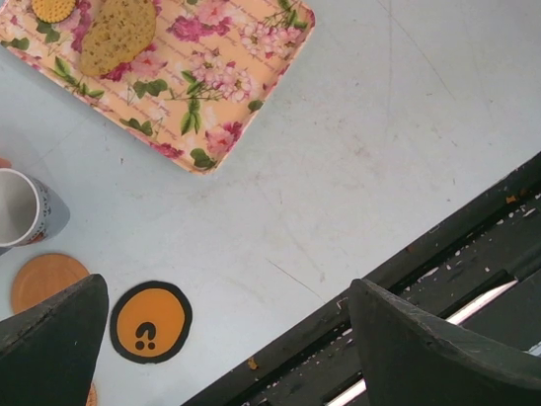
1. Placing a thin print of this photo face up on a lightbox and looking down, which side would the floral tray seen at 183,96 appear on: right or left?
left
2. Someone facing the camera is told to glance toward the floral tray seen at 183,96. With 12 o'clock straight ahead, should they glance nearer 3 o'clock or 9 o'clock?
3 o'clock
